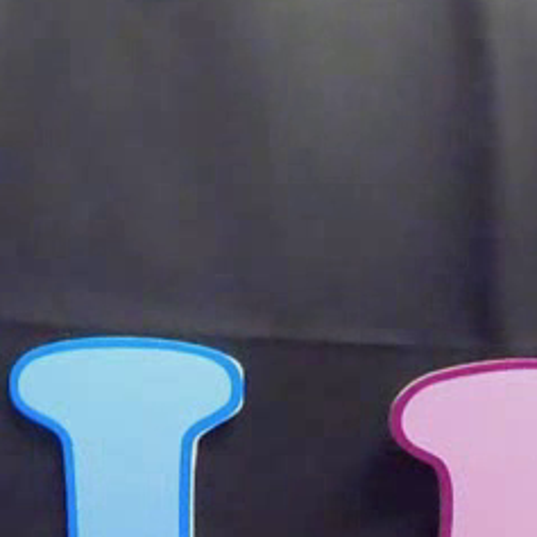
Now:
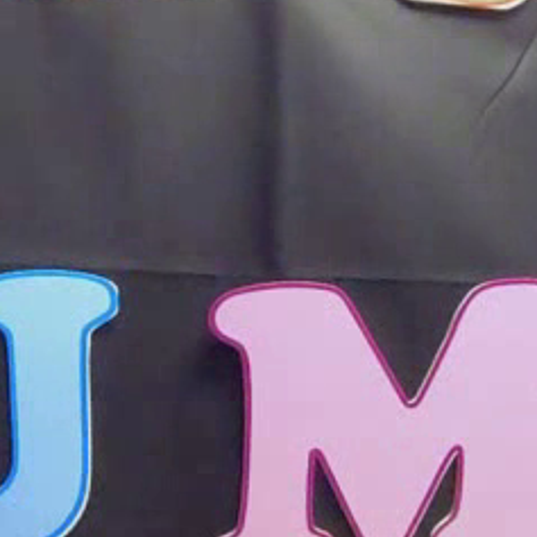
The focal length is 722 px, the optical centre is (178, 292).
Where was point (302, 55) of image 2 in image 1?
out of view
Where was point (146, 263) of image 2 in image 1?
[296, 323]
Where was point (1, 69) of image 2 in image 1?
[59, 16]
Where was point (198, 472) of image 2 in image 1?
out of view
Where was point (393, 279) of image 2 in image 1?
out of view
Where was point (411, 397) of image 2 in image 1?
out of view
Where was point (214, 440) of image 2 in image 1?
out of view
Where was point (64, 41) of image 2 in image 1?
out of view
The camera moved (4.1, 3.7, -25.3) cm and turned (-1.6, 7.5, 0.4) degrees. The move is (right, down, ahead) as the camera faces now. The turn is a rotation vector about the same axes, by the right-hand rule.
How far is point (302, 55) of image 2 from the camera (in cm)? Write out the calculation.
Match in image 1: out of view, so can't triangulate
Estimated depth ≈ 66.2 cm
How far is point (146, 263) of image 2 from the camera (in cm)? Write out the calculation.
Match in image 1: (296, 323)
Lens distortion: small
Corrected for the turn = (296, 323) rotated by (1.6, -7.5, -0.4) degrees = (201, 302)
Parallax in x = 201 - 146 = 55 px
Pixels from centre = 201 - 178 = 23 px
Depth = (focal length · move right - pixels from centre · move ahead) / parallax = (722 · 4.1 - 23 · (-25.3)) / 55 = (2960.2 - (-581.9)) / 55 = 3542.1 / 55 = 64.4 cm
